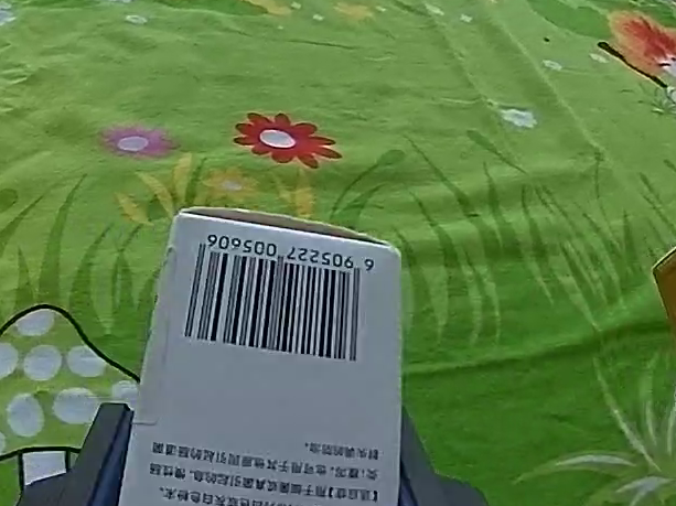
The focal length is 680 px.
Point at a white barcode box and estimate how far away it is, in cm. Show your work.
Pixel: (266, 440)
Opposite edges: (134, 418), (400, 456)
Apparent size = √((400 - 134)² + (456 - 418)²) = 269 px
Physical size ≈ 3.9 cm
Depth = focal length · physical size / apparent size = 680 · 3.9 / 269 = 9.9 cm
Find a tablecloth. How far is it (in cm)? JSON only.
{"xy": [371, 55], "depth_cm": 32.2}
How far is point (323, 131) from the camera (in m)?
0.277
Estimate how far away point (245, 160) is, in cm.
25.5
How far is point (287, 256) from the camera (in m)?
0.110
